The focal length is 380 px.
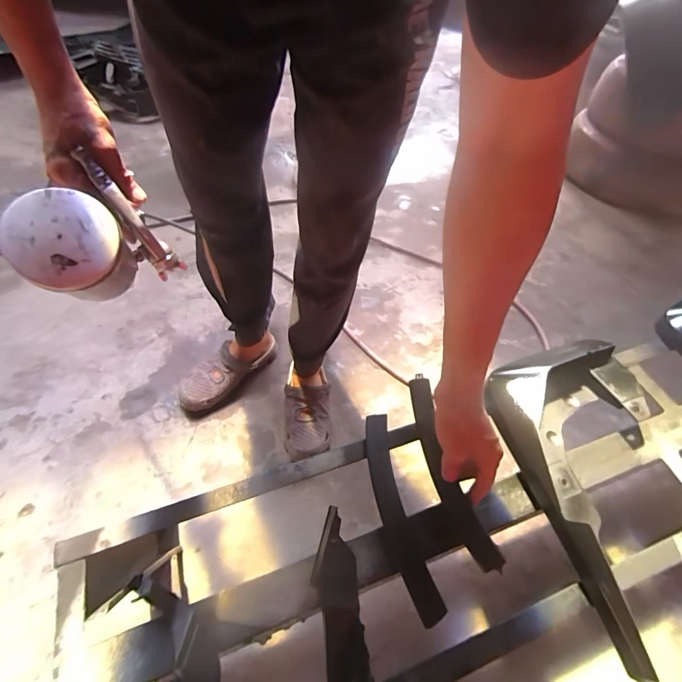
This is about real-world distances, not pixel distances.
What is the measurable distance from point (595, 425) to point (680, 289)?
620 mm

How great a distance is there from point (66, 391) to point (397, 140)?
905 mm

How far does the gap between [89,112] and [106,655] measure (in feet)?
1.786

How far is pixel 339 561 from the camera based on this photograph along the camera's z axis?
0.426 meters

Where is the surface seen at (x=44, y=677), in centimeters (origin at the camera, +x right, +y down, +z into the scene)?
(-47.3, 53.7, 60.3)

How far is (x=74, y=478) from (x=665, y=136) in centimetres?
196.8

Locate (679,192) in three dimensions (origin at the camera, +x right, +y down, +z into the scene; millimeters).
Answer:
(1174, -513, 1309)

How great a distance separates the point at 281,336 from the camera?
1.032 metres

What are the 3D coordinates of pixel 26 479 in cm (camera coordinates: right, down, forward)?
(-64.0, 28.1, 76.8)

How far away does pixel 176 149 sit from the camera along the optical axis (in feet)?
1.782

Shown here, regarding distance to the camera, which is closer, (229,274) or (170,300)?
(229,274)

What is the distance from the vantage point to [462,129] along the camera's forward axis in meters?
0.309

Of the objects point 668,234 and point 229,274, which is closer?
point 229,274

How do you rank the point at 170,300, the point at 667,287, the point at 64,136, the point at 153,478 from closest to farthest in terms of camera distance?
the point at 64,136, the point at 153,478, the point at 170,300, the point at 667,287

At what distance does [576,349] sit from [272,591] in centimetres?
52.2

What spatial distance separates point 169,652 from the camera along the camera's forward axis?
1.244 feet

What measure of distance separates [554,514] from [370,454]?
9.24 inches

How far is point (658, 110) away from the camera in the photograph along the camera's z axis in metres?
1.243

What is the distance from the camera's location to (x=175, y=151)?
547mm

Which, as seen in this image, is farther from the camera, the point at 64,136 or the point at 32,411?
the point at 32,411

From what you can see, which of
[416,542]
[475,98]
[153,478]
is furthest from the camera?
[153,478]

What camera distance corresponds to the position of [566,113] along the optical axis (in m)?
0.265

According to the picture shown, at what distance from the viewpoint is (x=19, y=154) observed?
1.317 meters
